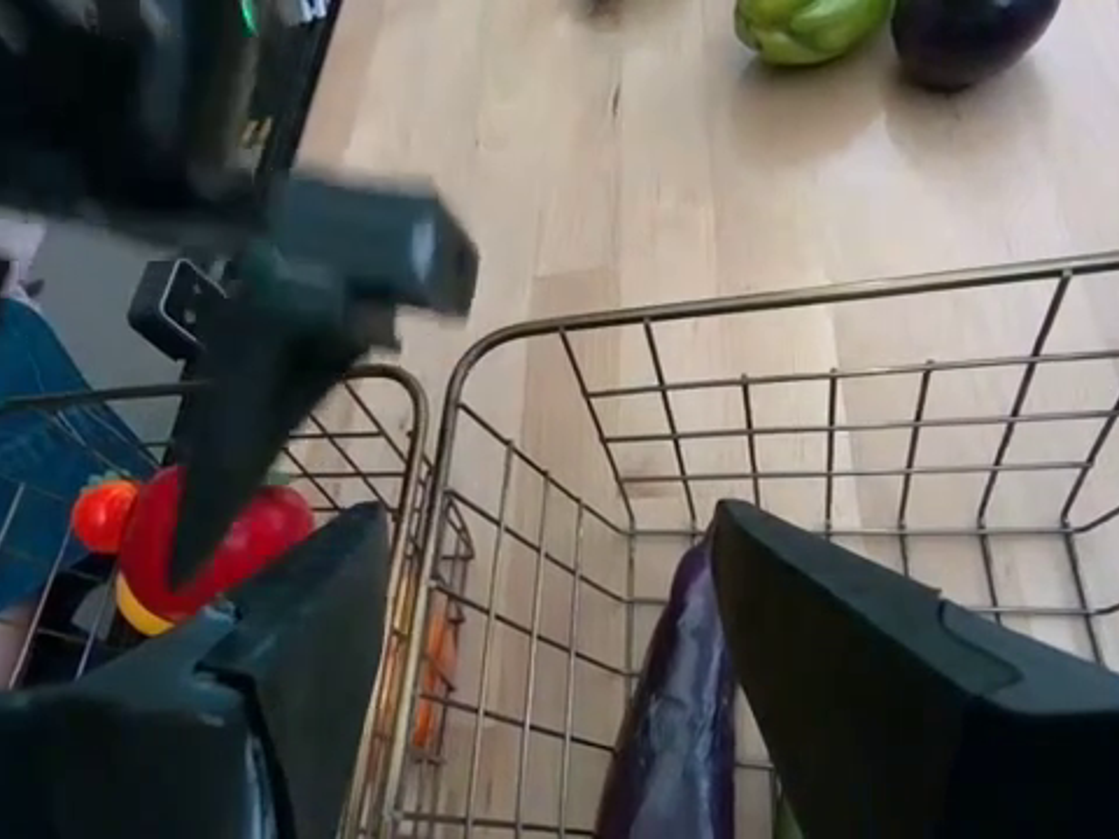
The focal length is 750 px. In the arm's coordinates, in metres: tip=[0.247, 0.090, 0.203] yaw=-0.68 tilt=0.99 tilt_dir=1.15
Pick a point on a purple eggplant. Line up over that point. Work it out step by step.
Purple eggplant: at (670, 781)
Going straight down, the gripper lands at: (703, 745)
Offset right in the image ≈ -0.012 m
Offset up in the image ≈ -0.011 m
Image right, in the arm's axes = (cos(yaw), sin(yaw)) = (cos(-0.68), sin(-0.68)) = (0.778, -0.629)
Image up, in the arm's axes = (-sin(yaw), cos(yaw)) = (0.629, 0.778)
Move = offset right × image right + offset up × image up = -0.012 × (0.778, -0.629) + (-0.011) × (0.629, 0.778) = (-0.016, -0.001) m
Goal = tip + move = (0.247, 0.090) + (-0.016, -0.001) = (0.231, 0.089) m
Distance to move = √((-0.016)² + (-0.001)²) = 0.016 m
Lined up already (within 0.02 m)? 0.016 < 0.02, so yes
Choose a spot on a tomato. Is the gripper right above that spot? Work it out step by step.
Tomato: at (106, 502)
Going straight down, the gripper lands at: (703, 745)
Offset right in the image ≈ -0.238 m
Offset up in the image ≈ 0.108 m
Image right, in the arm's axes = (cos(yaw), sin(yaw)) = (cos(-0.68), sin(-0.68)) = (0.778, -0.629)
Image up, in the arm's axes = (-sin(yaw), cos(yaw)) = (0.629, 0.778)
Move = offset right × image right + offset up × image up = -0.238 × (0.778, -0.629) + 0.108 × (0.629, 0.778) = (-0.117, 0.234) m
Goal = tip + move = (0.247, 0.090) + (-0.117, 0.234) = (0.130, 0.324) m
Distance to move = √((-0.117)² + 0.234²) = 0.262 m
Lined up (within 0.02 m)? 0.262 ≥ 0.02, so no
